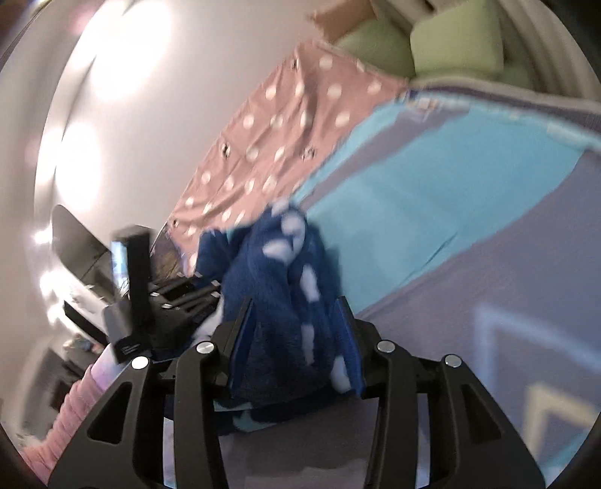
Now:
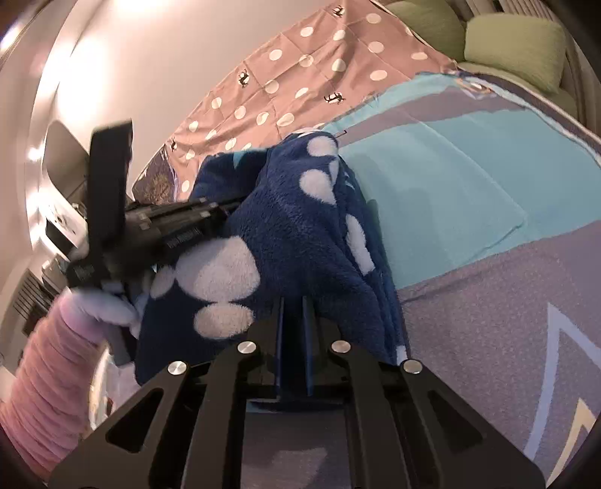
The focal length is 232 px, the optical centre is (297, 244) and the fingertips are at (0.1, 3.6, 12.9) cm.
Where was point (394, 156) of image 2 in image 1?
[350, 204]
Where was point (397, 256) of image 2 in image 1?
[349, 290]
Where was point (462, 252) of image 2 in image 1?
[396, 278]
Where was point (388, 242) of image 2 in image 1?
[344, 279]
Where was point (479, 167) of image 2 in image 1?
[417, 193]
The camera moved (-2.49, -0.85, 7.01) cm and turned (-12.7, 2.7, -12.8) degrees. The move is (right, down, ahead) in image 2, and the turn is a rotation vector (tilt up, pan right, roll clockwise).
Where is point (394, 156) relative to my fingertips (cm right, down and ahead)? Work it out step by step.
Same point in image 1: (350, 204)
Lens distortion: too large to triangulate
Depth ~ 21.4 cm
Right of the camera ~ 10.2 cm
Down from the camera ~ -9.2 cm
Offset = (right, down, depth) - fingertips = (10.2, -9.2, 21.4) - (0.1, 3.6, 12.9) = (10.1, -12.8, 8.5) cm
Is that point where the fingertips would close? no
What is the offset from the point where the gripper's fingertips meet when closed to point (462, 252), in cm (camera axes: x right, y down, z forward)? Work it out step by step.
Same point in image 1: (396, 278)
Lens distortion: too large to triangulate
Depth ~ 11.4 cm
Right of the camera ~ 10.0 cm
Down from the camera ~ 0.5 cm
Offset = (right, down, depth) - fingertips = (10.0, 0.5, 11.4) - (0.1, 3.6, 12.9) = (9.9, -3.1, -1.5) cm
Is that point where the fingertips would close? no
